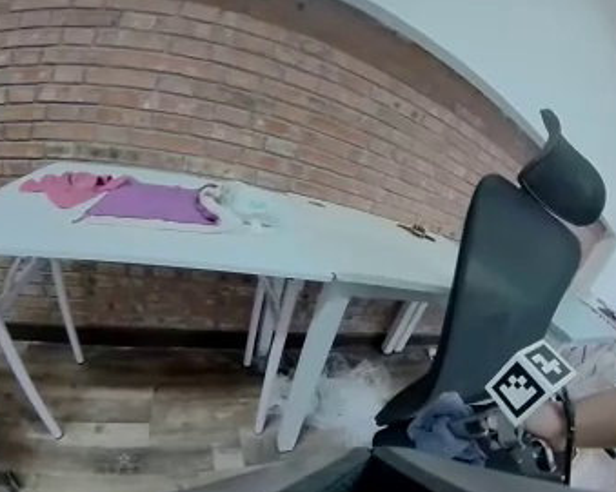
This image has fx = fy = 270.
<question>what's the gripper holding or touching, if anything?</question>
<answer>Looks like a blue-grey cloth.</answer>
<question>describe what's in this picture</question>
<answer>White tables stand against a brick wall with pink, purple and pale cloths on top, next to a black office chair with a headrest, and a hand and a device with black-and-white square markers are at the lower right.</answer>
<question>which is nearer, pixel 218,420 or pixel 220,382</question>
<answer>Pixel 218,420.</answer>
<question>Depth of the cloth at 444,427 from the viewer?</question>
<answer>Approximately 0.332 m.</answer>
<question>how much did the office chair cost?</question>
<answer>Can't tell from the photo.</answer>
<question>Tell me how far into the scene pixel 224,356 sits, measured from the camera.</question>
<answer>Approximately 1.181 m.</answer>
